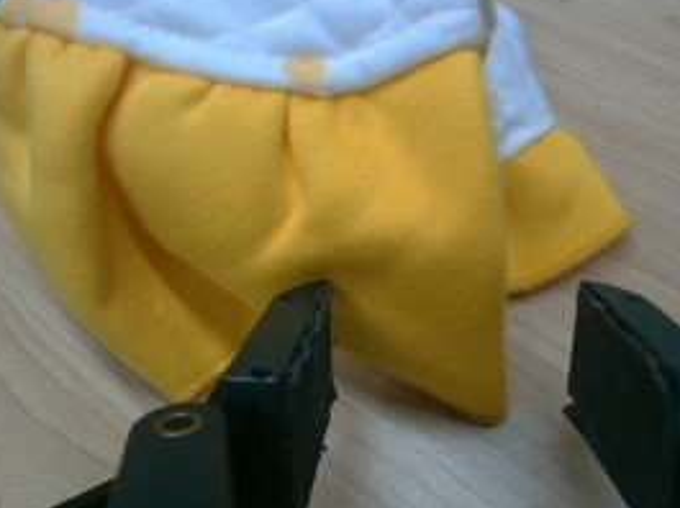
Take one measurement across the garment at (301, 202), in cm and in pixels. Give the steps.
True size ~ 13.2 cm
Opposite edges: (6, 202), (617, 202)
Size in the image = 617 - 6 = 611 px
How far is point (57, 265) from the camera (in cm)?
11.2
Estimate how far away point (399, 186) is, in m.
0.101
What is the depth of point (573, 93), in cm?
16.9
